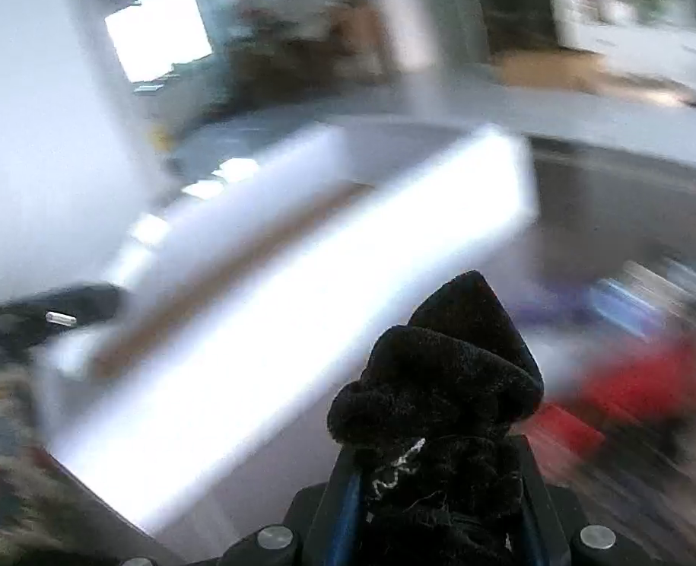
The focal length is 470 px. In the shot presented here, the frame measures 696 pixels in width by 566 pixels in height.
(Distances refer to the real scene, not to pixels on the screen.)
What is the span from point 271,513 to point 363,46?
429.1cm

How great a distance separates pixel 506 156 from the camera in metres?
0.485

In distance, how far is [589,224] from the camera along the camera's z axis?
45.0cm

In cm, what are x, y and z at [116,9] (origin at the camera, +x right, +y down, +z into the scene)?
(-228.4, -257.8, 348.6)

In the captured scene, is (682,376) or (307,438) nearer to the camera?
(682,376)

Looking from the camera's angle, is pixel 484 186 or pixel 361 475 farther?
pixel 484 186

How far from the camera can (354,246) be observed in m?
0.399

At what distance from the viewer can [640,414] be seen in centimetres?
23.5

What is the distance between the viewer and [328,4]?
3839mm

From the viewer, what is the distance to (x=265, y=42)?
4364 mm

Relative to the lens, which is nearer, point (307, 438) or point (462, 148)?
point (307, 438)

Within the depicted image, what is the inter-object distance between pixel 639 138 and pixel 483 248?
1.928 metres

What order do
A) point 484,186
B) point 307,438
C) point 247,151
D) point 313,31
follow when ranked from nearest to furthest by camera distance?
point 307,438 → point 484,186 → point 247,151 → point 313,31

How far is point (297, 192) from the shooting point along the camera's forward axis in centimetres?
67.5

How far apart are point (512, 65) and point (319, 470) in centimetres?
307.2

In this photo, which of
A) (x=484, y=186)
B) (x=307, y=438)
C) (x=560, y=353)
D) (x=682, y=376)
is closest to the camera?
(x=682, y=376)

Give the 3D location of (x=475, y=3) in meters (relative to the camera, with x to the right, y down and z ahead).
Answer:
(0.887, -2.233, 3.129)

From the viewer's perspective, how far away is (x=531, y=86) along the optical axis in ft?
8.853

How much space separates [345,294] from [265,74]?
15.223 feet

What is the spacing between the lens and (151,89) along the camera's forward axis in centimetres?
394.3

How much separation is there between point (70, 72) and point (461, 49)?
9.794ft

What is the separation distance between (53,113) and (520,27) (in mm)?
3059

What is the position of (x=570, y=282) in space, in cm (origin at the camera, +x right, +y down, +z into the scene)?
(19.8, -0.3, 38.6)
